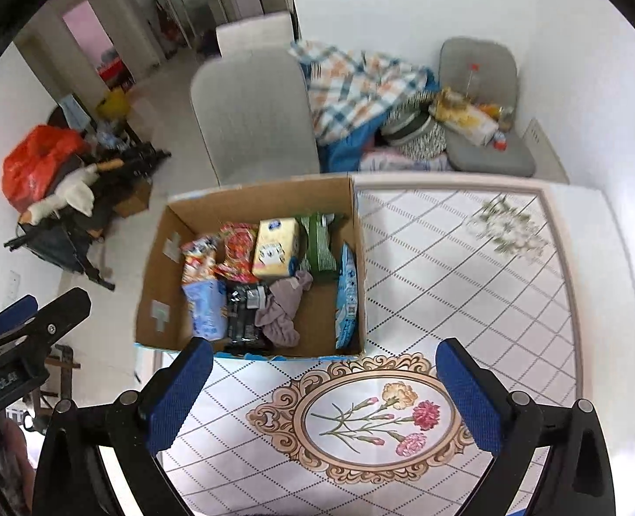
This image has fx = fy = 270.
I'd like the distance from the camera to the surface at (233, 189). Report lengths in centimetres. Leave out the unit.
39.6
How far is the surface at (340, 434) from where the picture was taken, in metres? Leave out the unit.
0.330
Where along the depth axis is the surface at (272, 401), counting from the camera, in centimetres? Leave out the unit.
36.3
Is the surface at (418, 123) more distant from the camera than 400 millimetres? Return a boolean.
True
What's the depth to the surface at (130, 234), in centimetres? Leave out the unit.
148.8
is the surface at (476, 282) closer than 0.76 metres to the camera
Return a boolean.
True
